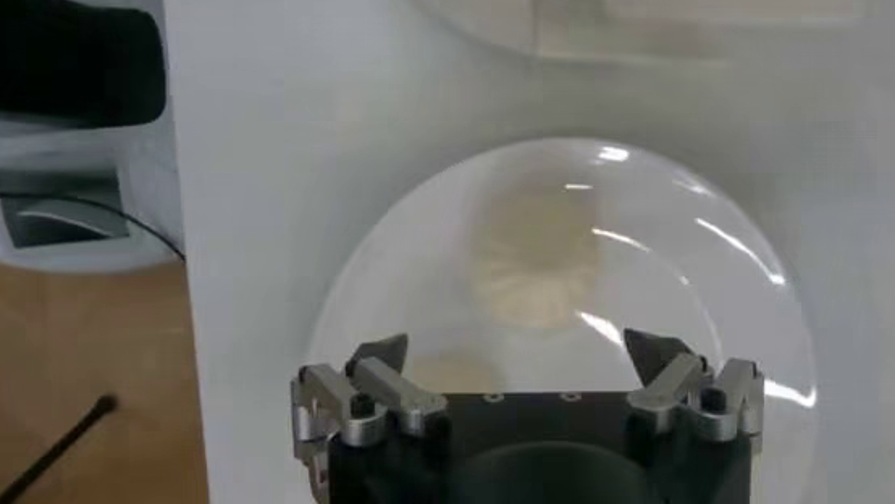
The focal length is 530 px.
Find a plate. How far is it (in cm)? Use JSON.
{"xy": [564, 241], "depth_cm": 32.8}
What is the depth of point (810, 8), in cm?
14.8
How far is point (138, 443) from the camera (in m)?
1.01
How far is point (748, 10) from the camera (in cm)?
14.6
